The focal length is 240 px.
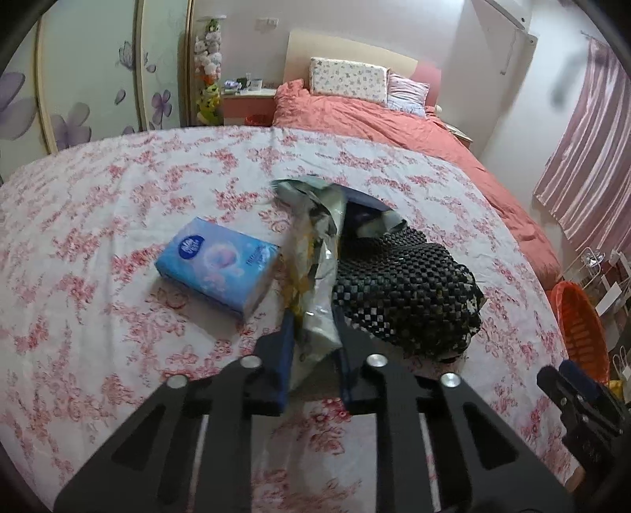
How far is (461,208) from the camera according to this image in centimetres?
28.8

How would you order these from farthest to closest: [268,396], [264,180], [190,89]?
1. [190,89]
2. [264,180]
3. [268,396]

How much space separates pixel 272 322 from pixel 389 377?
9.1 centimetres

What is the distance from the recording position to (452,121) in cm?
211.3

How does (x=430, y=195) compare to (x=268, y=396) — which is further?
(x=430, y=195)

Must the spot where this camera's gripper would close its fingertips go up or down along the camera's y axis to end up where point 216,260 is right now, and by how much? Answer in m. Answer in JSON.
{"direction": "up", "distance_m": 0.033}

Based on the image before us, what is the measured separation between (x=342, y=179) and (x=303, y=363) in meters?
0.22

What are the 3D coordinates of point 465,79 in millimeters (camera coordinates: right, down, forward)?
(1641, -1933, 1701)

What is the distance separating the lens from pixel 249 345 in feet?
0.43

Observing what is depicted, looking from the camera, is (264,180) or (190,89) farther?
(190,89)

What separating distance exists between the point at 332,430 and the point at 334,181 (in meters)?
0.23

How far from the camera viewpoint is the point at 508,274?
0.22m

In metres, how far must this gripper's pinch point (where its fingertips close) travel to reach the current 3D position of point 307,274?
0.03

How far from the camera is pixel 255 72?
1.62 m

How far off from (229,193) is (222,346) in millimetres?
148

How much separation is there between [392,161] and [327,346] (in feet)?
1.06

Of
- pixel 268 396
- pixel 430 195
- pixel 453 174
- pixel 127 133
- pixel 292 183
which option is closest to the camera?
pixel 268 396

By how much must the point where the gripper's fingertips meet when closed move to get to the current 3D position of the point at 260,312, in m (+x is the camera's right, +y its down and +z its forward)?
(-0.034, -0.001, 0.017)

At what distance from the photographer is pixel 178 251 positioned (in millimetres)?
141

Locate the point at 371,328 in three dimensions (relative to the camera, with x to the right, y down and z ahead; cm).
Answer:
(3.6, 4.4, 14.4)

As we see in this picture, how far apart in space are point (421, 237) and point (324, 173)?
0.13 meters

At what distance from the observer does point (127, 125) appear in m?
0.94

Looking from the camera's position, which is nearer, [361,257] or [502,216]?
[361,257]

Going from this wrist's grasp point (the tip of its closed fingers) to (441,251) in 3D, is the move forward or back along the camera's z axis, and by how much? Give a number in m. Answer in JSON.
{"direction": "forward", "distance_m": 0.022}

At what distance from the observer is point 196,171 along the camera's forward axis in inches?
9.37

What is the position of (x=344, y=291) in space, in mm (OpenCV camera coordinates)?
(19, 21, 153)

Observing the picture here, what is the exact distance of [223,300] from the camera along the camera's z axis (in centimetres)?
13.1
